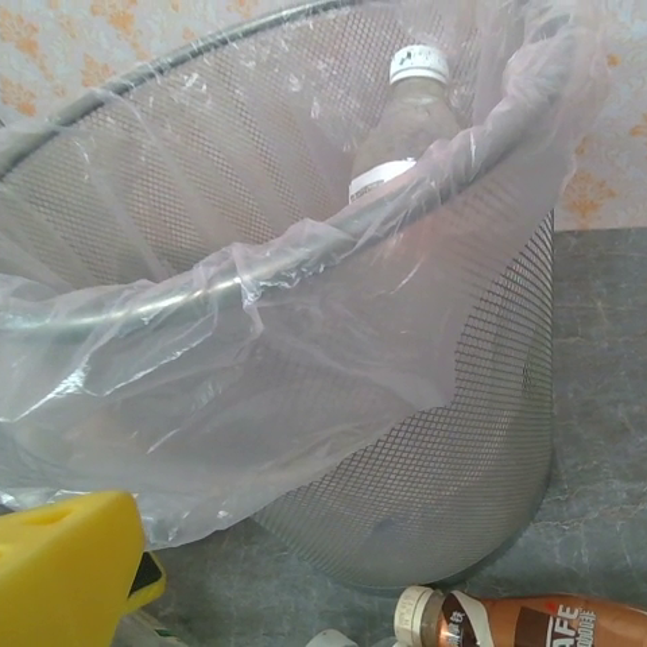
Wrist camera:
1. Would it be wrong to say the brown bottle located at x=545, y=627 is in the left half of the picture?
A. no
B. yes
B. yes
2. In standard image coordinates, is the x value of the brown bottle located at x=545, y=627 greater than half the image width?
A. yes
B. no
A. yes
